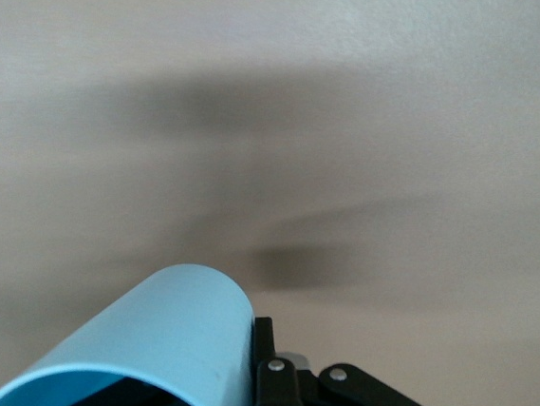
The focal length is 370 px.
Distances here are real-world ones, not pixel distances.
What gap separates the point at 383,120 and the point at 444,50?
42 mm

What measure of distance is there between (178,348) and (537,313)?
8.76 inches

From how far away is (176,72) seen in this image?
0.190 metres

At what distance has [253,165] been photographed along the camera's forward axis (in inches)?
8.03

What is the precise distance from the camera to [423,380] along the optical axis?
248 mm

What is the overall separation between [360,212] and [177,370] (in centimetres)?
13.8

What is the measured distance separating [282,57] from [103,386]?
167 mm

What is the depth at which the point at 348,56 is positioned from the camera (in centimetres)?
17.8

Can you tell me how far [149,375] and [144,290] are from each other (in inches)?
1.77

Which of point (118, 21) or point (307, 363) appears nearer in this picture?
point (118, 21)

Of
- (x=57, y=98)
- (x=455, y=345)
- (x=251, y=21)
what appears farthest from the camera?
(x=455, y=345)

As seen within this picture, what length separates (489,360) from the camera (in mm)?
236

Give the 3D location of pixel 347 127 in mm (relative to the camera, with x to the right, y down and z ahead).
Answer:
(41, -39, 191)

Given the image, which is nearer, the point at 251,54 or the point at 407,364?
the point at 251,54

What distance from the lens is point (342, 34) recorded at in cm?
17.5

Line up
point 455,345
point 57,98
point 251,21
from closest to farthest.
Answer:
point 251,21
point 57,98
point 455,345

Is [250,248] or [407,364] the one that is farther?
[407,364]

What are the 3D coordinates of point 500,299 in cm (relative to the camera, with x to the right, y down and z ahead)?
(14.0, 5.8, 21.9)

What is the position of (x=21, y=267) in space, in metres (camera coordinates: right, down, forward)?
(-0.166, 0.043, 0.247)

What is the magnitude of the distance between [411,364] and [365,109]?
0.565 ft

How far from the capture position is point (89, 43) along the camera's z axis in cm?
18.9

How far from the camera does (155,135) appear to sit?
20.4cm

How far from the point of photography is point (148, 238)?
22.8cm
